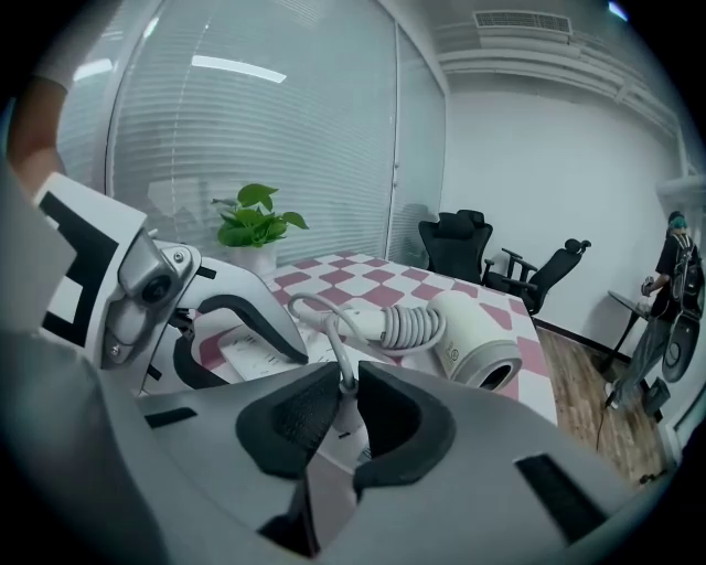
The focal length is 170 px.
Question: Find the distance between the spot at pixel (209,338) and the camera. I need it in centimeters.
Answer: 18.1

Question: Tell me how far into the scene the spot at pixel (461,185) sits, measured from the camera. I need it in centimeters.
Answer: 148.6

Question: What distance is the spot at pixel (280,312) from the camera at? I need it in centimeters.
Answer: 12.2

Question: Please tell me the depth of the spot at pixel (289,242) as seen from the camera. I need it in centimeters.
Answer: 49.9

